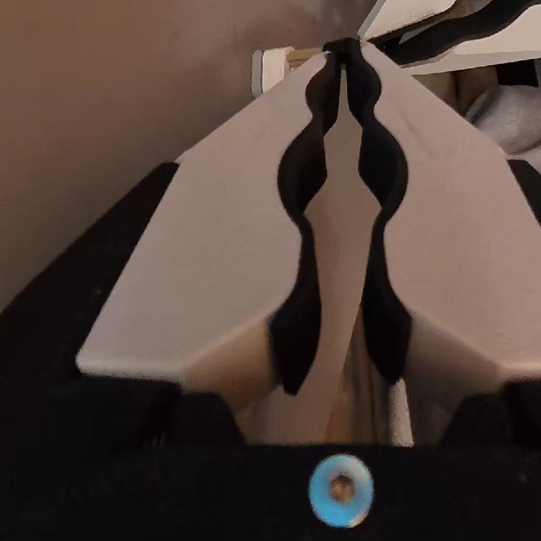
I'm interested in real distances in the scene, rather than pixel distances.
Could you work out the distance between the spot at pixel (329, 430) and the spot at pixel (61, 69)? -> 16.8 cm
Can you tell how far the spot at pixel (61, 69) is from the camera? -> 11.4 cm
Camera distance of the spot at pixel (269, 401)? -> 18.9 cm
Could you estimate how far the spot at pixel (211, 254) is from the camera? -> 8.3 cm
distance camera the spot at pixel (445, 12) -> 13.8 cm
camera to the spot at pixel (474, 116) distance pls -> 32.5 cm
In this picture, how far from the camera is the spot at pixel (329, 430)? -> 23.2 cm
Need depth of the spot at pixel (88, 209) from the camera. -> 12.6 cm
